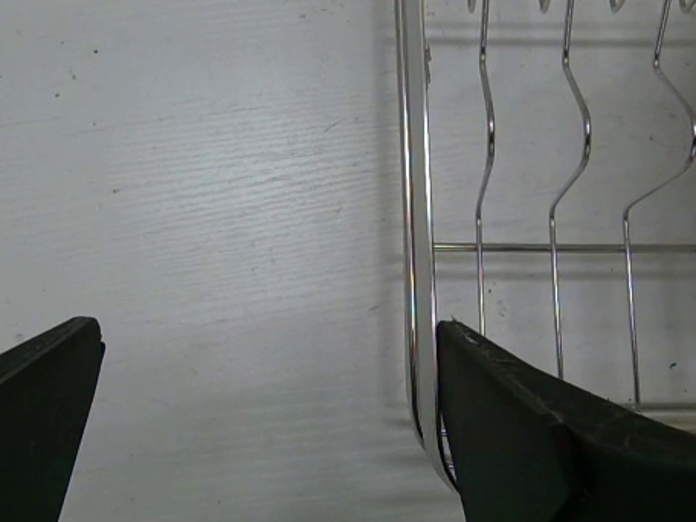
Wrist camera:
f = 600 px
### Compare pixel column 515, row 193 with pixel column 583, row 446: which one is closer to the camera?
Of pixel column 515, row 193 and pixel column 583, row 446, the camera is closer to pixel column 583, row 446.

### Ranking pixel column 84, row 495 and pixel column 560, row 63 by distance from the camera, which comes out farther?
Of pixel column 84, row 495 and pixel column 560, row 63, the more remote from the camera is pixel column 560, row 63.

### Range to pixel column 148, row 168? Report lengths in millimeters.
Along the camera's viewing axis, pixel column 148, row 168 is 255 millimeters out.

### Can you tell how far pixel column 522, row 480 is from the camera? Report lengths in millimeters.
Pixel column 522, row 480 has a depth from the camera of 97 millimeters.

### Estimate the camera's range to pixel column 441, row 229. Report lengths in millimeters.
Pixel column 441, row 229 lies at roughly 267 millimeters from the camera.

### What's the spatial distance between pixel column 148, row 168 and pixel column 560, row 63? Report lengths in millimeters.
The actual distance between pixel column 148, row 168 and pixel column 560, row 63 is close to 193 millimeters.

